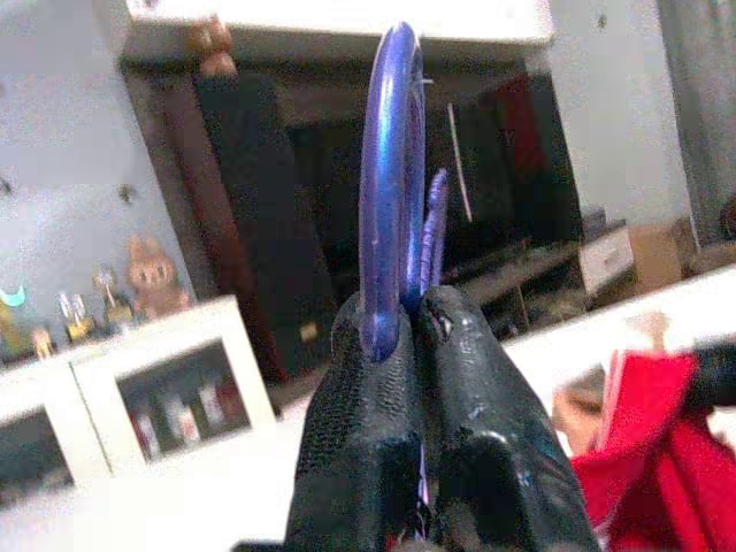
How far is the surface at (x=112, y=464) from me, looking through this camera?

0.962 m.

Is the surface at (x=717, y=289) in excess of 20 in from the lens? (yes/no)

Yes.

